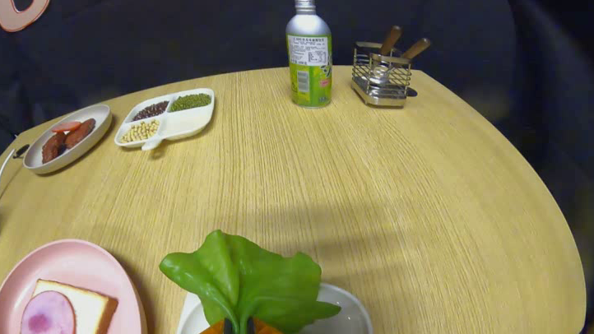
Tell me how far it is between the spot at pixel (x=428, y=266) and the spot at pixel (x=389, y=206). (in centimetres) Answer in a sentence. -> In the real scene, the spot at pixel (x=428, y=266) and the spot at pixel (x=389, y=206) are separated by 8 cm, point to point.
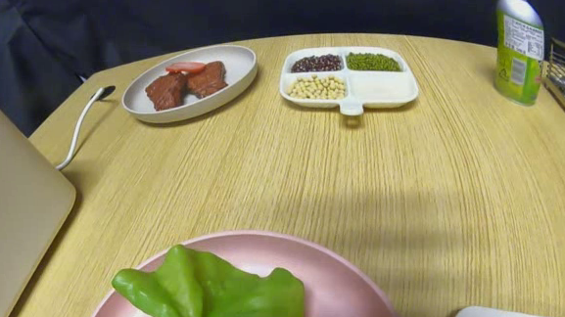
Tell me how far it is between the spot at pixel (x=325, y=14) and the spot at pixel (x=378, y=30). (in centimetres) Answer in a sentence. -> In the real scene, the spot at pixel (x=325, y=14) and the spot at pixel (x=378, y=30) are separated by 11 cm, point to point.
